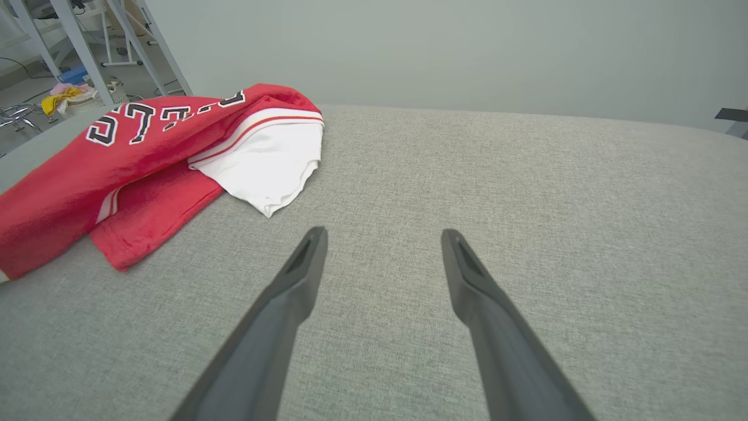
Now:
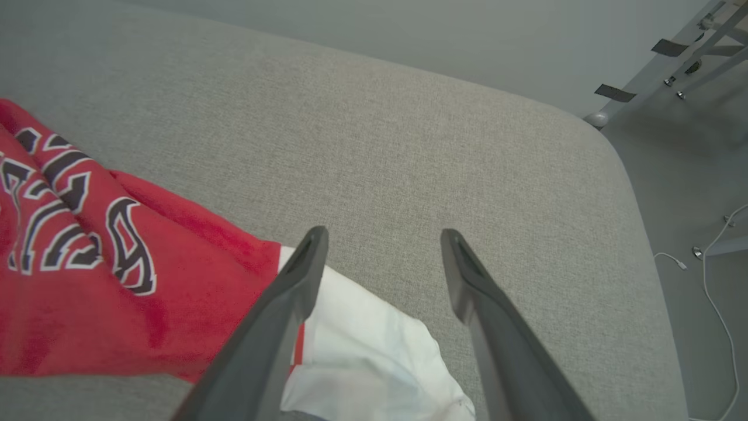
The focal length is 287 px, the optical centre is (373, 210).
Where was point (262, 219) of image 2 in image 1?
[495, 236]
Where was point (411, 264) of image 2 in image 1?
[661, 268]
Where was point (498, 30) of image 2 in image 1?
[604, 77]
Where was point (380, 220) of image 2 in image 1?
[607, 230]
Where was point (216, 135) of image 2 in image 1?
[422, 176]
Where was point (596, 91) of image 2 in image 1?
[717, 116]
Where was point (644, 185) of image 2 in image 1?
out of view
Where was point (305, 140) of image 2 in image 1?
[499, 172]
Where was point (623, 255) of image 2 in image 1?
out of view
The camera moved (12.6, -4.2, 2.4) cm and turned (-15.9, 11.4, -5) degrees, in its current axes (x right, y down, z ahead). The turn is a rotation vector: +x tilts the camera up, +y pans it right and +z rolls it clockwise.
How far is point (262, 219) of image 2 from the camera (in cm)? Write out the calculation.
Match in image 1: (495, 236)
Lens distortion: small
With the camera's turn undone = (495, 236) rotated by (15.9, -11.4, 5) degrees = (433, 164)
Shift in x = 433 − 262 = 171 px
Pixels from centre = 433 − 373 = 60 px
Depth = (focal length × move right − pixels from centre × move ahead) / shift = (287 × 12.6 − 60 × 2.4) / 171 = (3616.2 − 144) / 171 = 3472.2 / 171 = 20.3 cm
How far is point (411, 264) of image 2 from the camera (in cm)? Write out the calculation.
Match in image 1: (661, 268)
Lens distortion: too large to triangulate
Depth by eye ≈ 20.3 cm
